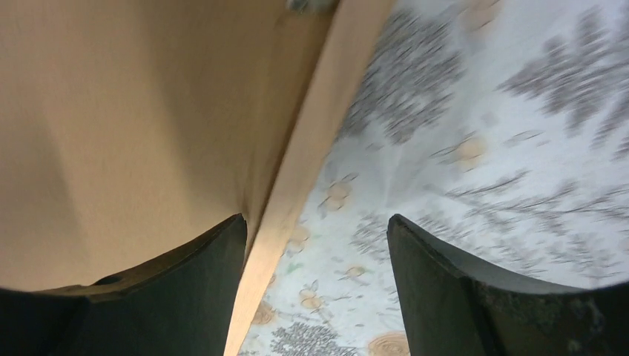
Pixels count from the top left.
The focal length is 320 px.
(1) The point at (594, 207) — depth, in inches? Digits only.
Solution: 5.9
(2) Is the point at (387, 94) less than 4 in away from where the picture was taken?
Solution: No
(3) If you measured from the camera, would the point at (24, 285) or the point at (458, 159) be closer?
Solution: point at (458, 159)
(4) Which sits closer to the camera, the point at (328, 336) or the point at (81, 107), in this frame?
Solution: point at (81, 107)
